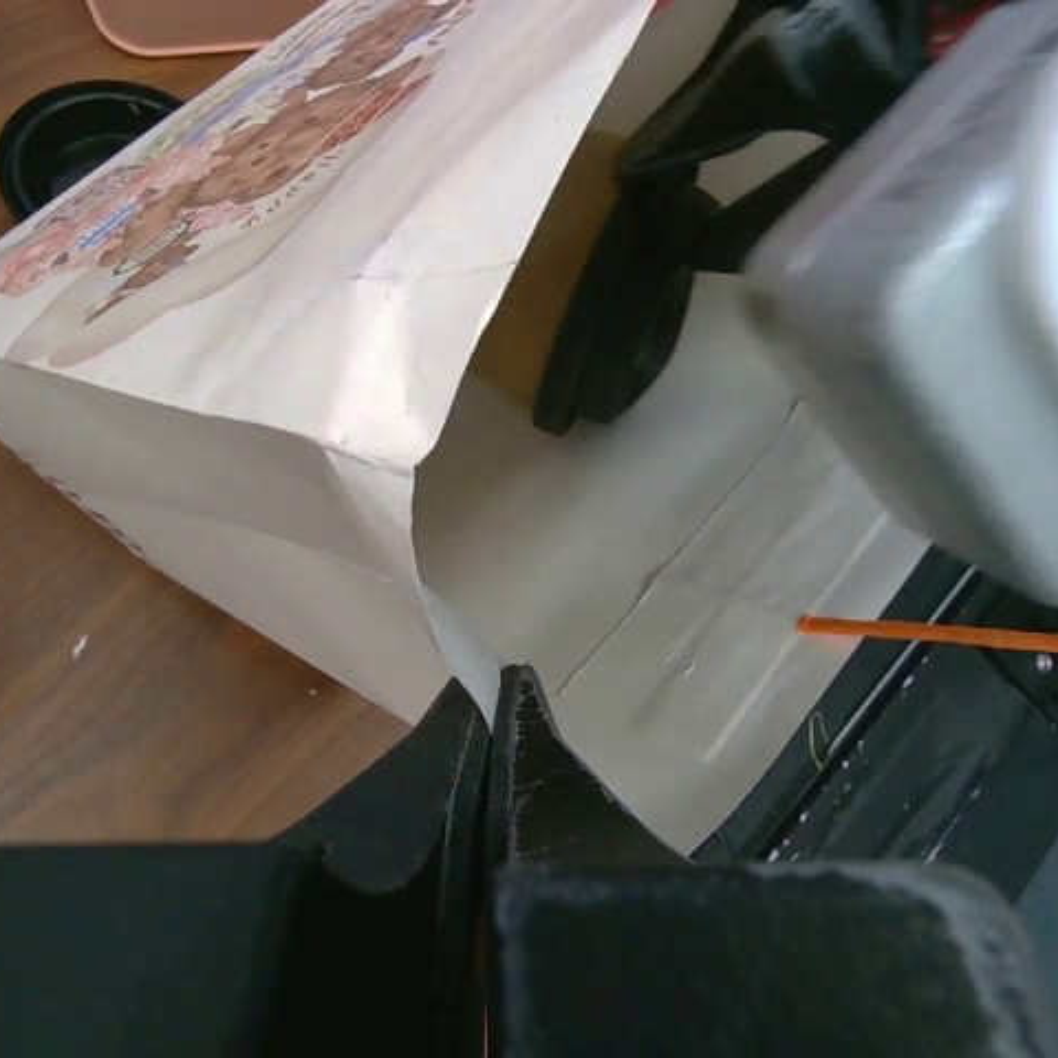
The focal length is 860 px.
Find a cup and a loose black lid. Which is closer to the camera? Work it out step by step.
Cup: pixel (543, 287), depth ≈ 21.6 cm
Loose black lid: pixel (71, 133), depth ≈ 35.3 cm
Depths: 21.6 < 35.3
Closer to the camera: cup
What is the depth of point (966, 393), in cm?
6.6
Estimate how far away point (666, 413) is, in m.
0.263
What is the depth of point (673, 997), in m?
0.030
